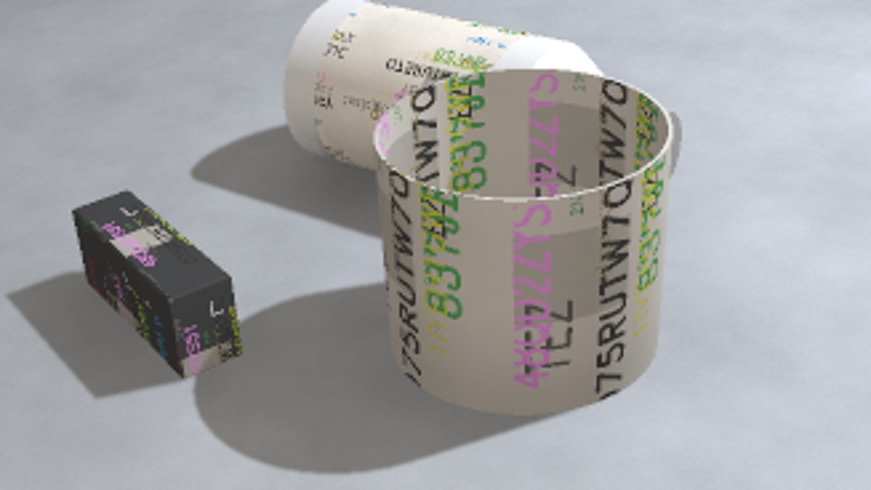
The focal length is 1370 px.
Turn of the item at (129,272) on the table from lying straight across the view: 54°
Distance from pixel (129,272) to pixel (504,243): 0.130 m
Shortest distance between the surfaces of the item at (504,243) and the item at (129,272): 0.047 m
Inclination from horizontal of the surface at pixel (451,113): 90°
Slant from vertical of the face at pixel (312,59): 38°
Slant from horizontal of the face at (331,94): 72°
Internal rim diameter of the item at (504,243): 0.083 m
